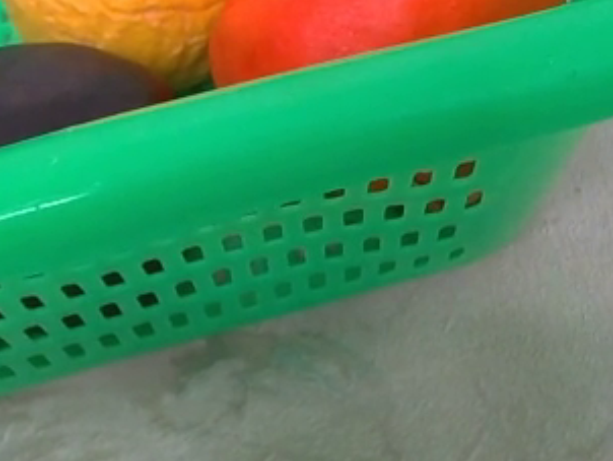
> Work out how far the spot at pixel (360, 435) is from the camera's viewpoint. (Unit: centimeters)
About 16.8 centimeters from the camera.
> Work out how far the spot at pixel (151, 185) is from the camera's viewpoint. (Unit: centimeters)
About 8.8 centimeters from the camera.
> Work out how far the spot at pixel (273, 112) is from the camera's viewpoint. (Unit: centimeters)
About 9.1 centimeters from the camera.
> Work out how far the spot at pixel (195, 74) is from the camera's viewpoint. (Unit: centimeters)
About 19.7 centimeters from the camera.
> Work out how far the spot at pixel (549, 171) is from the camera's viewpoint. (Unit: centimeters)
About 15.5 centimeters from the camera.
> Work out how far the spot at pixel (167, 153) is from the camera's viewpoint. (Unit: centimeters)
About 8.9 centimeters from the camera.
